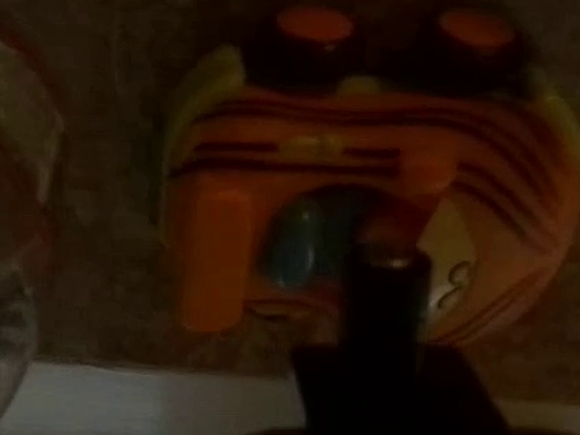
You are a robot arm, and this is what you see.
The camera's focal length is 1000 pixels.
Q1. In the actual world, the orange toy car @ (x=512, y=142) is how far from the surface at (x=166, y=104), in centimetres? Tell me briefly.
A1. Just about 10.1 centimetres.

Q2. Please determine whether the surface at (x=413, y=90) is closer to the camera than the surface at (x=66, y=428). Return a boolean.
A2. true

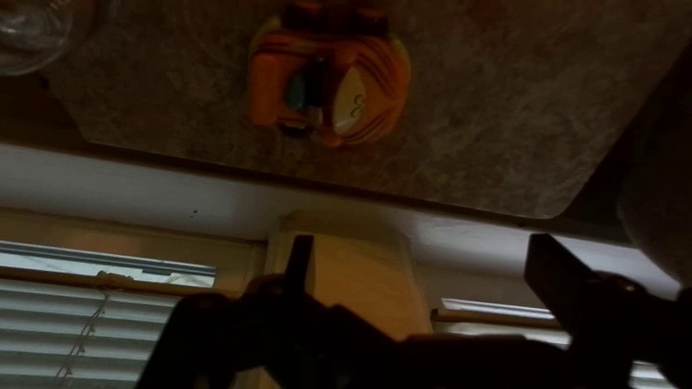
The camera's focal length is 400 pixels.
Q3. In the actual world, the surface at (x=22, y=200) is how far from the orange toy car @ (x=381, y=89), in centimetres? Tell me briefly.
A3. Just about 40.7 centimetres.

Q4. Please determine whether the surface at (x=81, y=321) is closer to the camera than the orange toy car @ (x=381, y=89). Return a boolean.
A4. false

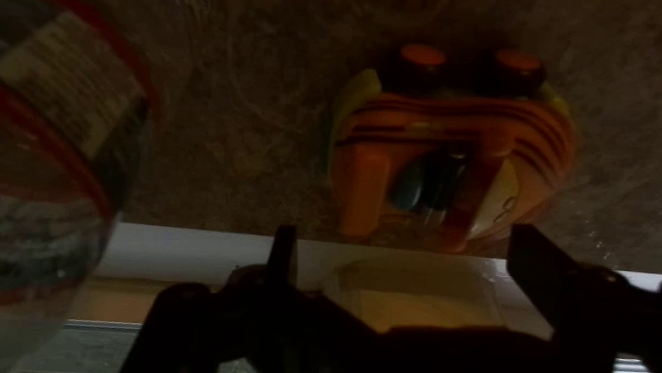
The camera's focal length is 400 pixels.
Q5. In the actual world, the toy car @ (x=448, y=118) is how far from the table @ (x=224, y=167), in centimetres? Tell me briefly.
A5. Just about 13.5 centimetres.

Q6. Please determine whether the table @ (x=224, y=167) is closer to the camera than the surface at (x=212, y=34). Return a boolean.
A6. false

